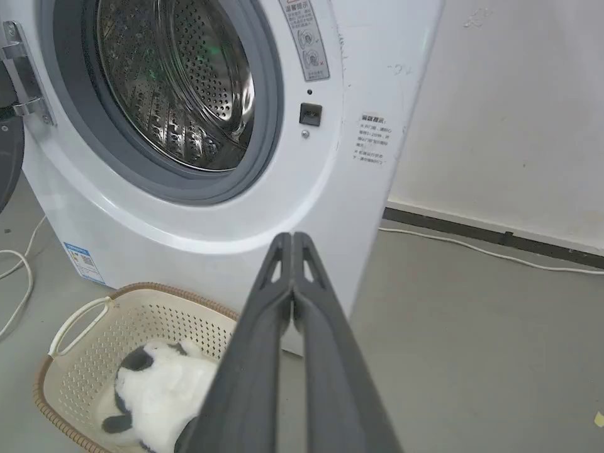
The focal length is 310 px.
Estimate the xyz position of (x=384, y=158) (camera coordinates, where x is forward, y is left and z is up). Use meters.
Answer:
(0.306, -0.080, 0.067)

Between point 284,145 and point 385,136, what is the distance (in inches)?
4.53

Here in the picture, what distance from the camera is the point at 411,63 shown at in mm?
253

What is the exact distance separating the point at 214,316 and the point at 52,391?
24.7 centimetres

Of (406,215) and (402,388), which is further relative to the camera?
(406,215)

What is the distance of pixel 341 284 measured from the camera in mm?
429

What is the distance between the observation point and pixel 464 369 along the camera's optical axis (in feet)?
2.061

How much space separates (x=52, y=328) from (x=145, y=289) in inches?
11.12

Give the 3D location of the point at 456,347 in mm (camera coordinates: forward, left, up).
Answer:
(663, -325, -256)

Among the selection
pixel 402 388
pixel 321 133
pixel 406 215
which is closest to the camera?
pixel 321 133

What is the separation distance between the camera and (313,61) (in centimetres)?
29.0

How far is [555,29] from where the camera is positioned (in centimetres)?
60.5

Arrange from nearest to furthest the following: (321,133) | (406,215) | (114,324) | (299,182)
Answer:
(321,133)
(299,182)
(114,324)
(406,215)

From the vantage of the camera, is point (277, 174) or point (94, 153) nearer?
point (277, 174)

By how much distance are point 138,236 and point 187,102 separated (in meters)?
0.298

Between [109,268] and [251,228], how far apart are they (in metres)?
0.379

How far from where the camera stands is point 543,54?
635mm

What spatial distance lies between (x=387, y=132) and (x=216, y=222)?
0.281 meters

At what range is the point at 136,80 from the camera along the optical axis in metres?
0.515

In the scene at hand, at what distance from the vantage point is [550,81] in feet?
2.162

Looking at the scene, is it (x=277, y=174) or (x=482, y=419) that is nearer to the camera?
(x=277, y=174)

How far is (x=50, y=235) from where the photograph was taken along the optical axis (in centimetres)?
81.7

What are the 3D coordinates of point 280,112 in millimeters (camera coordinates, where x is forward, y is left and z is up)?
(334, 24, 125)
